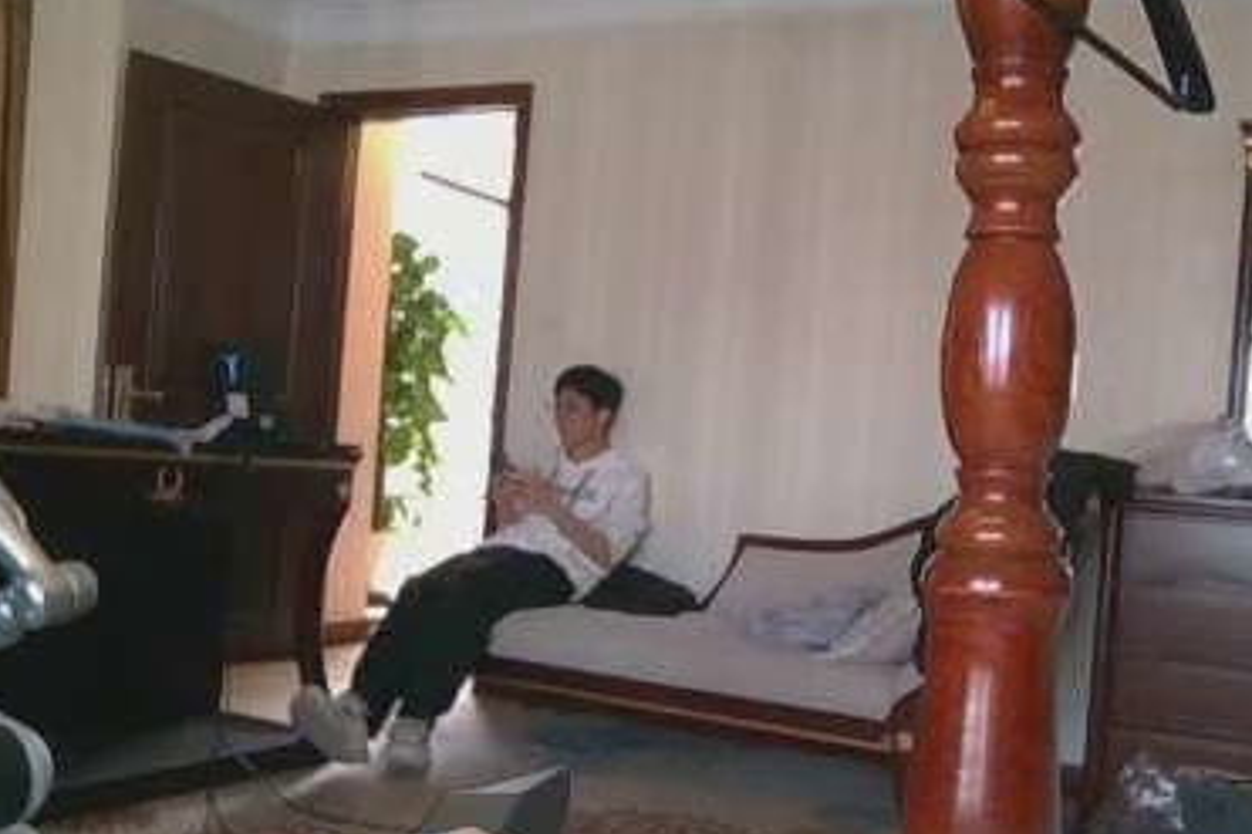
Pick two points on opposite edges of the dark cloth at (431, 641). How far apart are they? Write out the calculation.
Real size: about 59.2 cm
Edge pixels: (365, 701), (529, 555)
Apparent size = sqrt((529 - 365)^2 + (701 - 555)^2) = 220 px
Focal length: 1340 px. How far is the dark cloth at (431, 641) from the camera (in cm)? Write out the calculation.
Depth = focal length * real size / apparent size = 1340 * 59.2 / 220 = 360.6 cm
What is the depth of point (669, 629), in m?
3.606
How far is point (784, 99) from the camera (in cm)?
418.8
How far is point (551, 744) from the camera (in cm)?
383.4
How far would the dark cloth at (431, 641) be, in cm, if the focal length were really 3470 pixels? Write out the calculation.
Depth = focal length * real size / apparent size = 3470 * 59.2 / 220 = 933.7 cm
